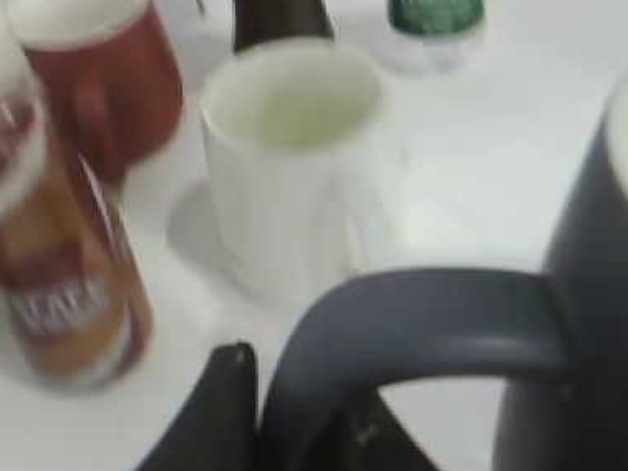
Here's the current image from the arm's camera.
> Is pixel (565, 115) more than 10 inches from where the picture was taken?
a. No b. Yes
b
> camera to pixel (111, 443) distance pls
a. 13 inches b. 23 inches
a
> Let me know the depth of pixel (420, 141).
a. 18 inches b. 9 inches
a
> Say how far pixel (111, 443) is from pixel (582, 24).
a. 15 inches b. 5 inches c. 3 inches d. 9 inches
a
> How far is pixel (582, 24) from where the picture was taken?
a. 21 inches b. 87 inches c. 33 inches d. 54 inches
a
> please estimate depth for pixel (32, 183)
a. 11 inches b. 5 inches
a
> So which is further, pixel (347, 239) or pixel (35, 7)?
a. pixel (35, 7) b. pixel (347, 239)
a
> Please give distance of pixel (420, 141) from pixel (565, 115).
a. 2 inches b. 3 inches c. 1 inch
b
